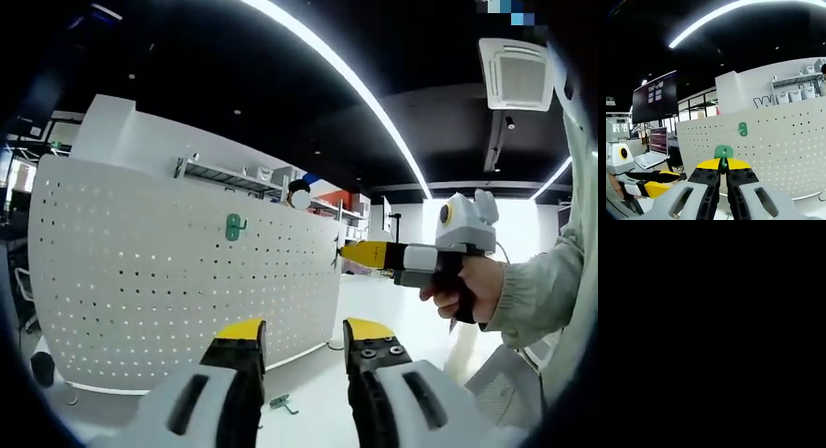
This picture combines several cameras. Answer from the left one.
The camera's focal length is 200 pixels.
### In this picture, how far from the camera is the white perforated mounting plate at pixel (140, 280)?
19.9 centimetres or so.

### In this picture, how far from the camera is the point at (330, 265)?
51.6 centimetres or so.

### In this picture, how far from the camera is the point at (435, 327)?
59.7 centimetres or so.

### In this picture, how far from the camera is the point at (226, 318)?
30.1 centimetres or so.

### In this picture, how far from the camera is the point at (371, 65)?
147.4 centimetres or so.

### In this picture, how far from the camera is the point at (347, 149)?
332.2 centimetres or so.

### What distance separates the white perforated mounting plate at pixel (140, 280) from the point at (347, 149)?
~361.7 centimetres

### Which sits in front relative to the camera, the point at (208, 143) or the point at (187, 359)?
The point at (187, 359) is nearer.

